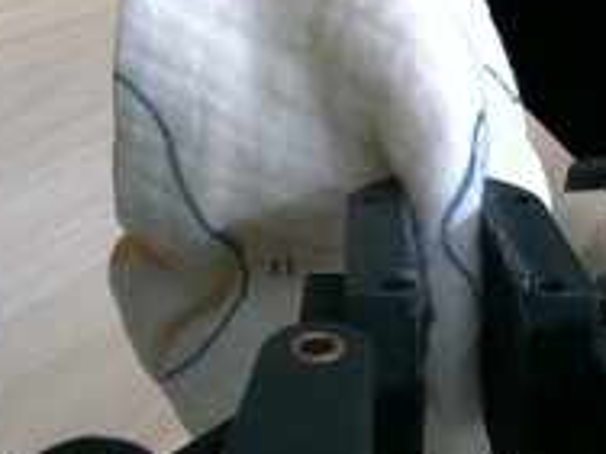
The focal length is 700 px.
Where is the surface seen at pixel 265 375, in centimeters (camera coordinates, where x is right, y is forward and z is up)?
(-0.3, 6.7, -1.4)

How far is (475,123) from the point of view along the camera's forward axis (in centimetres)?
9.6

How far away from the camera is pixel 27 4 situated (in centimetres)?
35.5

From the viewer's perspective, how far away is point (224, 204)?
10.9 centimetres

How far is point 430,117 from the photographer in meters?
0.10

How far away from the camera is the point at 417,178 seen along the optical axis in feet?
0.32

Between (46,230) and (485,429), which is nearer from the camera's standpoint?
(485,429)

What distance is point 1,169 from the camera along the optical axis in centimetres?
30.3

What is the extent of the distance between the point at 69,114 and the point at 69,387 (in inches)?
5.12

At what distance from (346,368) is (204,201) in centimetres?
5.0

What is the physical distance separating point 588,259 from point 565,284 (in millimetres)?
425

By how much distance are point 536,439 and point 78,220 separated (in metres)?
0.26

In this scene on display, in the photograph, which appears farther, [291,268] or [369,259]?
[291,268]

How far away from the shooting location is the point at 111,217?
31.5 cm

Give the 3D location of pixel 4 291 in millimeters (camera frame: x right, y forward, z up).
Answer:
(-112, 277, -24)

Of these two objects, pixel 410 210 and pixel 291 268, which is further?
pixel 291 268

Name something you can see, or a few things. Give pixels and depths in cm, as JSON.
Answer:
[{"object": "cloth", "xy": [275, 82], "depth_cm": 10.3}]

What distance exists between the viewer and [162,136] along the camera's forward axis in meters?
0.10
